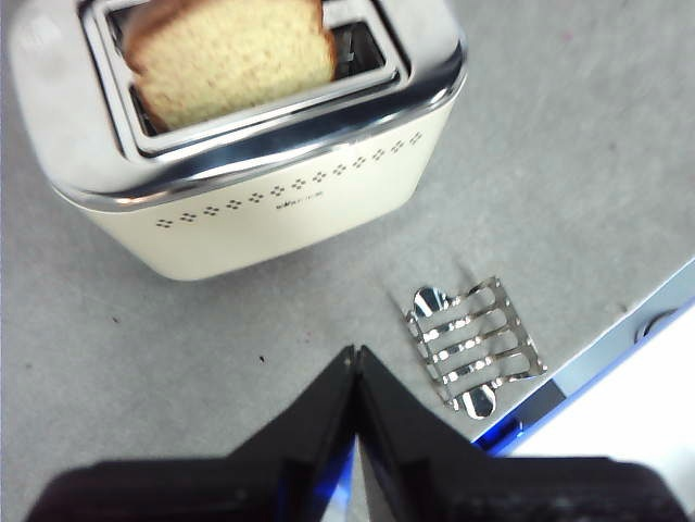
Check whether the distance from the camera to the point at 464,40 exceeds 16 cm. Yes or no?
yes
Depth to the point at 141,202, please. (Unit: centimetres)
25.3 cm
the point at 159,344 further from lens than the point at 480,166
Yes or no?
no
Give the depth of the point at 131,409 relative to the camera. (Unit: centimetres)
39.1 cm
